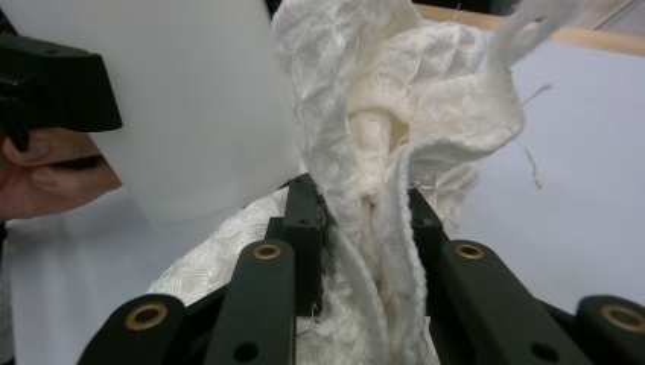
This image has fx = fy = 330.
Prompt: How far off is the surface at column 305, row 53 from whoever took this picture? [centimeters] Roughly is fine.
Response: Approx. 8 centimeters

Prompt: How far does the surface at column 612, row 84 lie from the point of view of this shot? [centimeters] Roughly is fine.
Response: Approx. 27 centimeters

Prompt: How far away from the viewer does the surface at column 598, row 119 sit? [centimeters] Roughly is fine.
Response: Approx. 24 centimeters

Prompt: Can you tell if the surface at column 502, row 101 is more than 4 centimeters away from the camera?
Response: Yes

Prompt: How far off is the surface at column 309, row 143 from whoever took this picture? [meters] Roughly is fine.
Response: Approx. 0.09 meters

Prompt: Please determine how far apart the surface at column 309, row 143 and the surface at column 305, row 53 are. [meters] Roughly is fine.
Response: Approx. 0.02 meters

